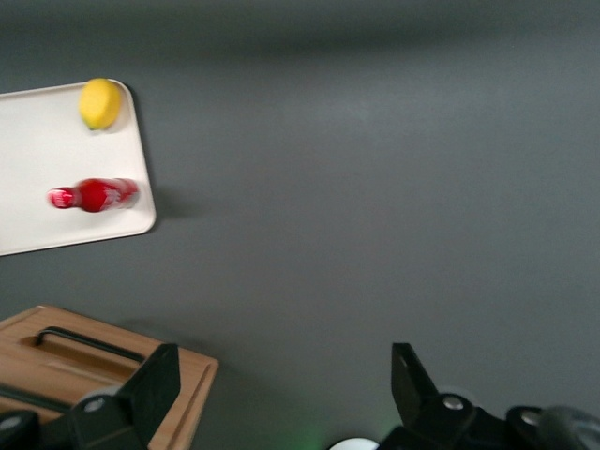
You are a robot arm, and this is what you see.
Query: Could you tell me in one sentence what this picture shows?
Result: A dark grey surface holds a white tray with a lemon and a small red bottle on it, near a wooden item with black handles, with black gripper parts at the bottom edge.
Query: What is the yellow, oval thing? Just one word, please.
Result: Lemon
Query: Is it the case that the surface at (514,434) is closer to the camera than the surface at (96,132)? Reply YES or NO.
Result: YES
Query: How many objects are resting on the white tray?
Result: Two objects
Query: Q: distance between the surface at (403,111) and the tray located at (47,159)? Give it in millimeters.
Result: 631 mm
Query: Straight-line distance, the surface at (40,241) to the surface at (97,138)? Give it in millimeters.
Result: 208 mm
